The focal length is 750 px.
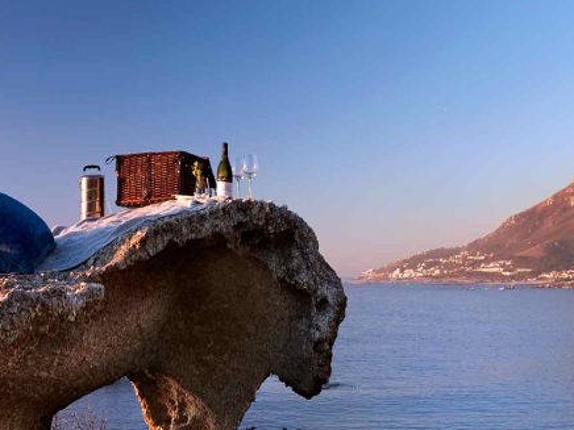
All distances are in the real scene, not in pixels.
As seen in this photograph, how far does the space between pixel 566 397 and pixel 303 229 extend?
144 ft

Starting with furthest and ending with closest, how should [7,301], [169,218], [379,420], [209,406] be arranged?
[379,420] → [209,406] → [169,218] → [7,301]

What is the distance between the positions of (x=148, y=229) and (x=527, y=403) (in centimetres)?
4294

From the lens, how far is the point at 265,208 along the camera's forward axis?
6.50 metres

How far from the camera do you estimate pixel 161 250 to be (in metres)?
5.99

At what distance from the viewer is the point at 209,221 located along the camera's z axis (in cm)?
613

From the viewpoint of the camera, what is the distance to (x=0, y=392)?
5771 millimetres

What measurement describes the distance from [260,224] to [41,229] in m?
1.76

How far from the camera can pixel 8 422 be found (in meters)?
6.08

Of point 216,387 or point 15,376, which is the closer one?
point 15,376

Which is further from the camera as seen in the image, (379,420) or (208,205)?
(379,420)

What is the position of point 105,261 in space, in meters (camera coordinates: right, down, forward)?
(-1.35, 0.35, 5.71)

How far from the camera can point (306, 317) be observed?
724 cm

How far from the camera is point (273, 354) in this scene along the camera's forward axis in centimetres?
730

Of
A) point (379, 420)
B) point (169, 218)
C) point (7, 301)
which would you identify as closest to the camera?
point (7, 301)

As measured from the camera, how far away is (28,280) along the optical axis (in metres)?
5.39

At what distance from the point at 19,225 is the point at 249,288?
2.07m

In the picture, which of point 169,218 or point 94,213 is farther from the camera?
point 94,213

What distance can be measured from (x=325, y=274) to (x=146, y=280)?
174 cm

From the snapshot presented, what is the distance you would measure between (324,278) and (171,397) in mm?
1920

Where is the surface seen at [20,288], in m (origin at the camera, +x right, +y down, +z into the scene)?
(-1.79, 0.51, 5.17)

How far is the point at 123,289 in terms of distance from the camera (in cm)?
617

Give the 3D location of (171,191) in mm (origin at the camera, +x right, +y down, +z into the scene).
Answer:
(-1106, -218, 7402)
